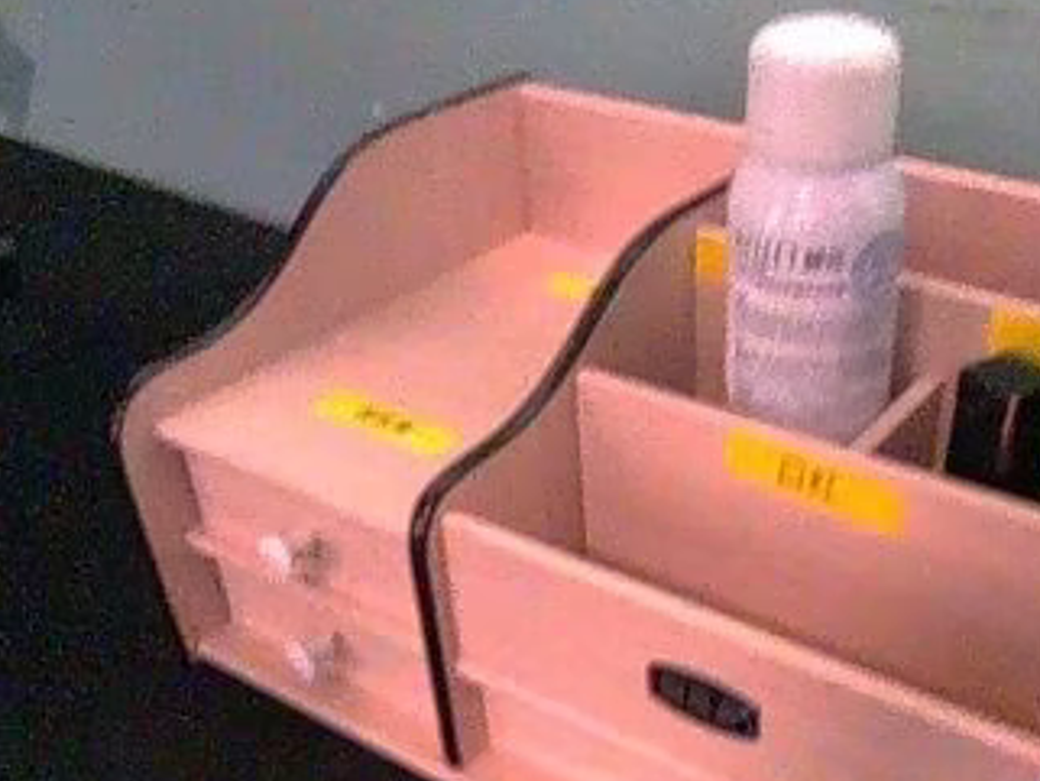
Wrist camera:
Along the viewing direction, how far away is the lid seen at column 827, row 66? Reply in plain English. 28.4 centimetres or so.
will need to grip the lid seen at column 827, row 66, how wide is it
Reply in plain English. roughly 3.3 centimetres
